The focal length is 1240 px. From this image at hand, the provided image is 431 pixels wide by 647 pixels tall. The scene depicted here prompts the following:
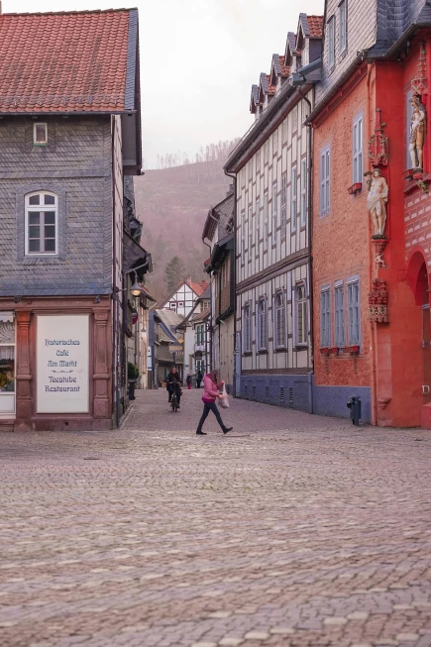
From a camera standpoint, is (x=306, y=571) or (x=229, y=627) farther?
(x=306, y=571)

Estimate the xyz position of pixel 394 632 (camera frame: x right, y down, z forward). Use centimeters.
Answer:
(93, 160, 643)

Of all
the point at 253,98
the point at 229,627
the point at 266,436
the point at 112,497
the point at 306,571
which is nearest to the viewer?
the point at 229,627

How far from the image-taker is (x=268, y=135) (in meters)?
46.5

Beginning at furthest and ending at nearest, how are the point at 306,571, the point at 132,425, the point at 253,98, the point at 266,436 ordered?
the point at 253,98 → the point at 132,425 → the point at 266,436 → the point at 306,571

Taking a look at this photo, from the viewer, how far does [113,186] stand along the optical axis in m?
31.7

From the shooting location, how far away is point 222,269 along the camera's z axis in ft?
223

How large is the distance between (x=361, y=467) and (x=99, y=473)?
3765 millimetres

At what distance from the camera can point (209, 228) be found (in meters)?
78.7

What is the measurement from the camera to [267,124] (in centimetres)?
4557

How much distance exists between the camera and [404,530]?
1051cm

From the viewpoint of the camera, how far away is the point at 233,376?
191 feet

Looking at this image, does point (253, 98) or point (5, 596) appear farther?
point (253, 98)

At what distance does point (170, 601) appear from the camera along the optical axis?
24.2ft

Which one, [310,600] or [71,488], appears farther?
[71,488]

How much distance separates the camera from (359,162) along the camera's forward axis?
103ft

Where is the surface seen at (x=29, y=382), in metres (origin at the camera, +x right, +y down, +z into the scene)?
(-4.56, 1.46, 30.38)

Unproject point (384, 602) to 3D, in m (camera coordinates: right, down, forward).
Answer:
(0.99, 1.63, 7.25)

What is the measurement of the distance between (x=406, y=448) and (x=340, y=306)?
12.4 m

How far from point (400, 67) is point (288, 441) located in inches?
402

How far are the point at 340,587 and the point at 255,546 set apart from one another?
6.48 ft

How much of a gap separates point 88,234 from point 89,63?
16.4ft

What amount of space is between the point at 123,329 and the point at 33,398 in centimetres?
1510
